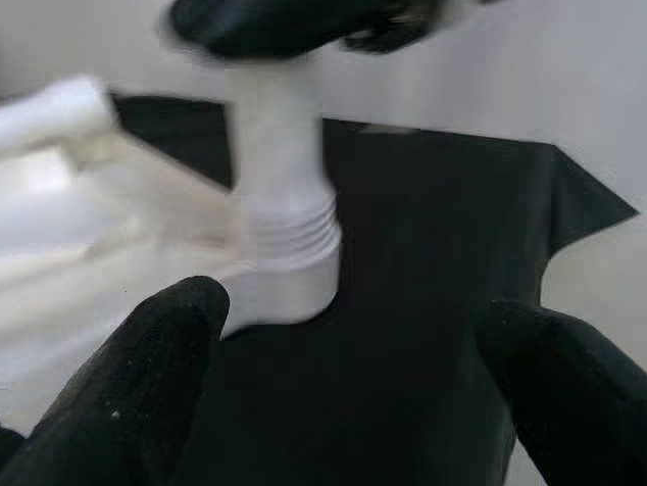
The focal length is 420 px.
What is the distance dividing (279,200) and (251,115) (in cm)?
3.9

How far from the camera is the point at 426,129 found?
477 millimetres

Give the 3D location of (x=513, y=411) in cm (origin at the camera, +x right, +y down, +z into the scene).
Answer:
(3.9, 3.5, 8.5)

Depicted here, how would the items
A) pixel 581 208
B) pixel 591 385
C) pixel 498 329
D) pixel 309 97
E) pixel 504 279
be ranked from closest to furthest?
1. pixel 591 385
2. pixel 498 329
3. pixel 309 97
4. pixel 504 279
5. pixel 581 208

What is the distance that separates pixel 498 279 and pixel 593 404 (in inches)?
7.79

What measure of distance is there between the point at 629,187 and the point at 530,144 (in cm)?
10.9

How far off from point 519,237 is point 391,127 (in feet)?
0.78

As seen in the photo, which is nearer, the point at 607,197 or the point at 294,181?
the point at 294,181

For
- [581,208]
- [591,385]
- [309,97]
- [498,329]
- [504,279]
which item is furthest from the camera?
[581,208]

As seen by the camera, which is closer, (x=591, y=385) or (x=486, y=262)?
(x=591, y=385)

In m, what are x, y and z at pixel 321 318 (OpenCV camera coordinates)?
(-0.001, 0.042, 0.230)

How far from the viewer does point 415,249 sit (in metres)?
0.28

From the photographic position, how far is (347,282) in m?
0.25

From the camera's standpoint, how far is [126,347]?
66mm

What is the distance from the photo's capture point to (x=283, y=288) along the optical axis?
0.696ft

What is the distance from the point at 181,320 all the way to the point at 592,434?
0.239 ft

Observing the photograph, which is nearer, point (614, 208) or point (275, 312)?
point (275, 312)

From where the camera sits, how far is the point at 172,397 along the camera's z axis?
69 mm

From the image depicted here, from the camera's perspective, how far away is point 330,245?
214mm

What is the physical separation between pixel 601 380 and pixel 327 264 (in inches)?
6.22

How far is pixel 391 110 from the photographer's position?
19.02 inches

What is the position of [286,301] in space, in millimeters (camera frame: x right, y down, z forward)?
(-20, 31, 218)

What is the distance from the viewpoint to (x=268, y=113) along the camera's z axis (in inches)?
6.71
